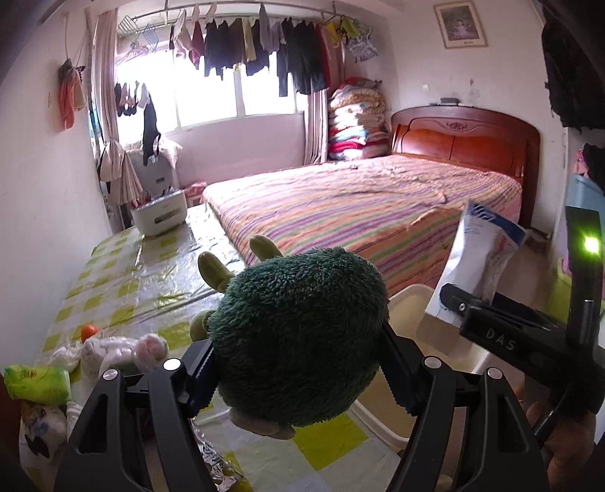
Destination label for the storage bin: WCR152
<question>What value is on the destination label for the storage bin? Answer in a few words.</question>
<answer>WCR152</answer>
<question>Of the two, the spot at (125, 350) and pixel (131, 155), which one is farther back?</question>
<answer>pixel (131, 155)</answer>
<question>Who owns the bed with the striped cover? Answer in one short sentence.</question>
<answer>I can't tell from the photo who owns the bed.</answer>
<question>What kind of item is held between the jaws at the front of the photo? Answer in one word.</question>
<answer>Plush</answer>
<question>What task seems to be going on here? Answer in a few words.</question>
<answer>Picking up and moving plush toys</answer>
